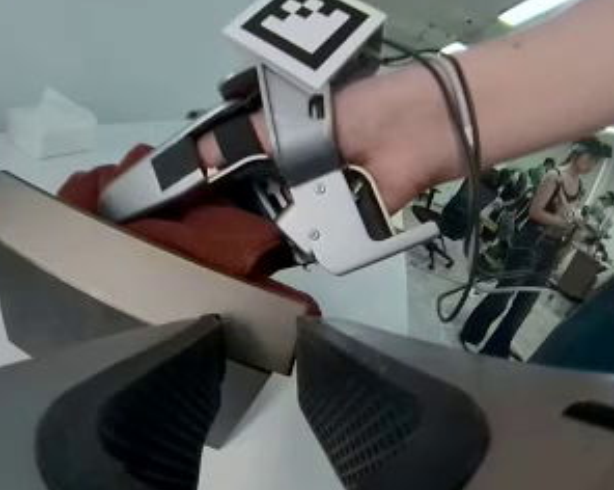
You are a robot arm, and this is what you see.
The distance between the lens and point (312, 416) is 120 millimeters.
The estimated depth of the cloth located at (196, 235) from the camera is 164 millimeters.
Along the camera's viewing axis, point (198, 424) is 110 millimeters out.
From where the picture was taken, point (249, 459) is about 164 millimeters away.
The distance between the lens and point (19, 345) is 140 millimeters.
